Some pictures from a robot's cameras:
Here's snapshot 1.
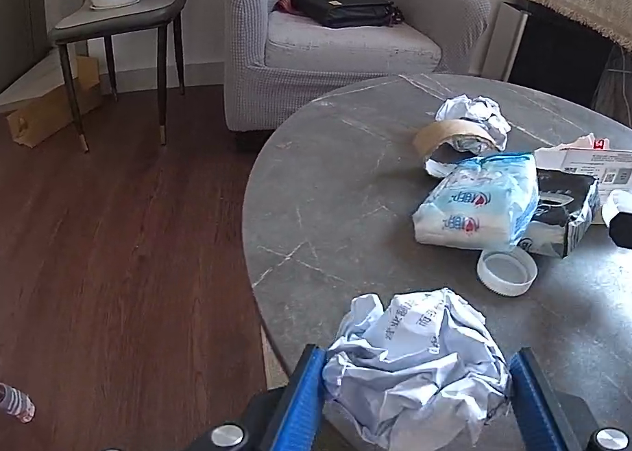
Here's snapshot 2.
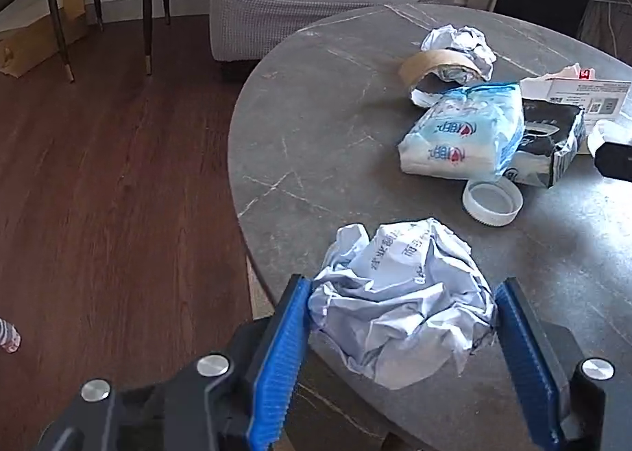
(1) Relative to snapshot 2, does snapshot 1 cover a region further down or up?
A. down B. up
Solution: B.
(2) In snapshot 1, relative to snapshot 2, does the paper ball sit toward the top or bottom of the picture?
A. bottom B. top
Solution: A.
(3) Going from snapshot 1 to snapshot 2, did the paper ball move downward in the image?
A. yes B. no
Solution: B.
